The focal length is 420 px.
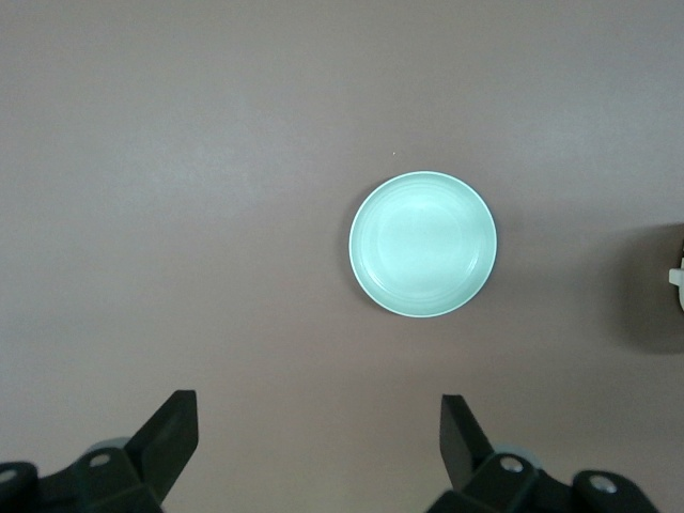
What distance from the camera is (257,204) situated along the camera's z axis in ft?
1.776

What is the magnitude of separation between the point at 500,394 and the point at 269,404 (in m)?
0.316

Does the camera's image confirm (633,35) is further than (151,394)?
No

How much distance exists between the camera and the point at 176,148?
1.750 feet

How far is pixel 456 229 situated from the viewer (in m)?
0.530

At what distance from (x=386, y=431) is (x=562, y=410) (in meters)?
0.240

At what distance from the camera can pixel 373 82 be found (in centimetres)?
51.3

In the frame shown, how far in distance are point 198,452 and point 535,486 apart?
25.05 inches

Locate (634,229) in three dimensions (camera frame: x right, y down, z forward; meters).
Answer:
(0.366, -0.042, 0.521)

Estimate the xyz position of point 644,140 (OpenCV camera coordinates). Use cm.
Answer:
(36.9, -15.0, 50.6)

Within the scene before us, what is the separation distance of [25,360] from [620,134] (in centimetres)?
85.1

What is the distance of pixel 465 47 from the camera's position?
0.503m

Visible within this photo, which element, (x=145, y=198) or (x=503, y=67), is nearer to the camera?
(x=503, y=67)

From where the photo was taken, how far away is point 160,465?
0.380 ft

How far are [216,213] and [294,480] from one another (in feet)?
1.282

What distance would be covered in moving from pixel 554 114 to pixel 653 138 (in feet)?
0.408

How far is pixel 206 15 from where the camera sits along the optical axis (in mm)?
510

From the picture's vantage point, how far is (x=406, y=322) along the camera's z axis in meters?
0.554

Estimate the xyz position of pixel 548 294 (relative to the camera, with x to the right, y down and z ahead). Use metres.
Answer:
(0.266, 0.042, 0.539)

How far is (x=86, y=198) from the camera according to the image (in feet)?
1.800

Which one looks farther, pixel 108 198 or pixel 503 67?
pixel 108 198
